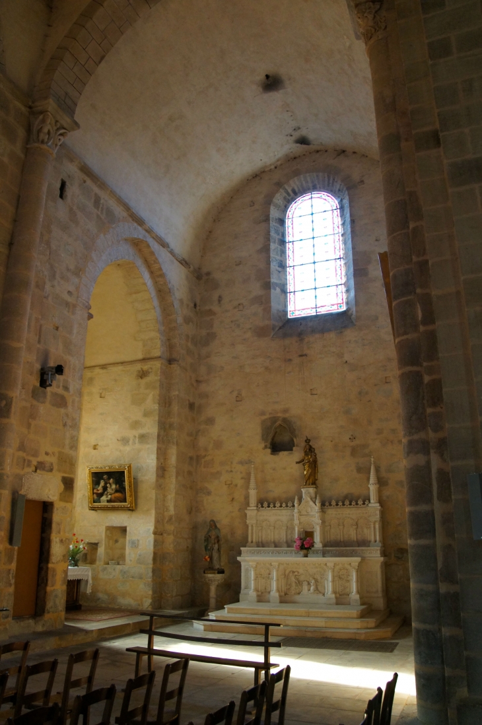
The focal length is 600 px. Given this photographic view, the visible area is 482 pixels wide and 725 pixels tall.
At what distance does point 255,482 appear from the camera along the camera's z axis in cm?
1209

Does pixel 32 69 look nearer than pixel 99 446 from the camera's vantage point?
Yes

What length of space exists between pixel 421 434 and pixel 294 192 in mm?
10430

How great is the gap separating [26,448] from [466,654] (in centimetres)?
603

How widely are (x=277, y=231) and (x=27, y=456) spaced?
26.8ft

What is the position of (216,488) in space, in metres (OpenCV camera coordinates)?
(-0.51, 2.65, 12.58)

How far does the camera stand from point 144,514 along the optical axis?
11531 mm

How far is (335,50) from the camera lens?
10.3 meters

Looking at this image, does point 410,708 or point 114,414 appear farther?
point 114,414

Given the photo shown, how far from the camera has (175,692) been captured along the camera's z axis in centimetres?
410

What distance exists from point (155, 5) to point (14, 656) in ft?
30.9

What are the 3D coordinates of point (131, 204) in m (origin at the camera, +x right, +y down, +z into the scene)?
(-2.09, -3.02, 11.40)

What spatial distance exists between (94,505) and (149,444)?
1.67m

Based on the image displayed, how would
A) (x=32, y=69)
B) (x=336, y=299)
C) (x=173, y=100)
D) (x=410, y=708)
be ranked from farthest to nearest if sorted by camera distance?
(x=336, y=299) → (x=173, y=100) → (x=32, y=69) → (x=410, y=708)

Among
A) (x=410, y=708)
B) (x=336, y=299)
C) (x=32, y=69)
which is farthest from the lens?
(x=336, y=299)

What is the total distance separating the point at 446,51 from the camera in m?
4.86

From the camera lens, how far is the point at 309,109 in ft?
39.9

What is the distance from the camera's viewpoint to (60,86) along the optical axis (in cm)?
873

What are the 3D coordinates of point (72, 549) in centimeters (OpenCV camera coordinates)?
(-310, 344, 1096)

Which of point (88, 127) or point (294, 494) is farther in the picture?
point (294, 494)

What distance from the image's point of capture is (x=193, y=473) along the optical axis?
12734 millimetres

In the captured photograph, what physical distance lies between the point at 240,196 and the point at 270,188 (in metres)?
0.76

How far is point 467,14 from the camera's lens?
4938 millimetres
